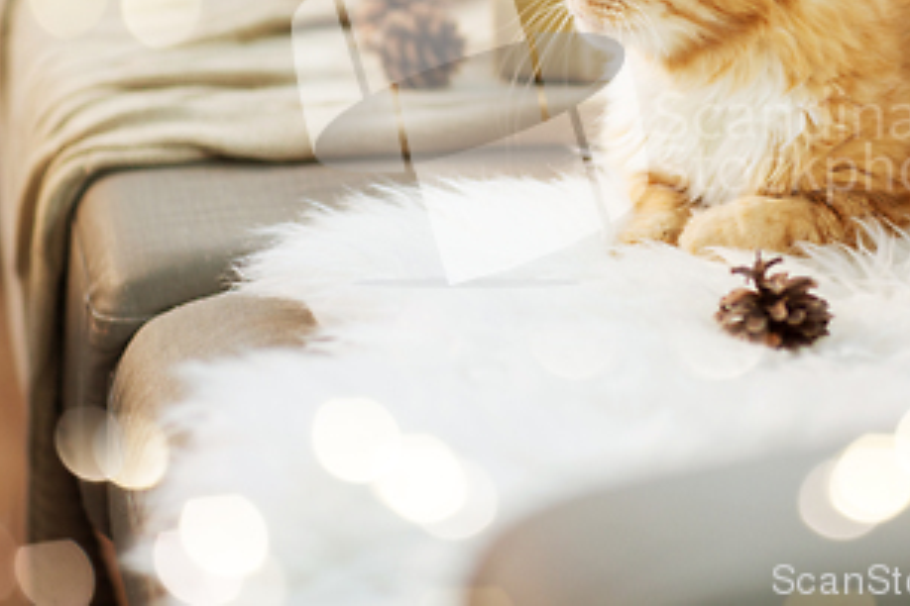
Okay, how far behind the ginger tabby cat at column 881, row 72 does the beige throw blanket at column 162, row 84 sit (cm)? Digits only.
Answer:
27.7
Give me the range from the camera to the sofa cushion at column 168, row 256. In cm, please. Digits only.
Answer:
98.7
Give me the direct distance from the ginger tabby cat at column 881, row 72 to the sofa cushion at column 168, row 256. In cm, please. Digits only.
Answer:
50.3
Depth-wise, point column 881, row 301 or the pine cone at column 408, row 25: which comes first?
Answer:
point column 881, row 301
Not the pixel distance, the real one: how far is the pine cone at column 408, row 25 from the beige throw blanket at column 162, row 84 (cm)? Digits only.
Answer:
30.2
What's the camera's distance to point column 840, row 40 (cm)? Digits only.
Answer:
90.6
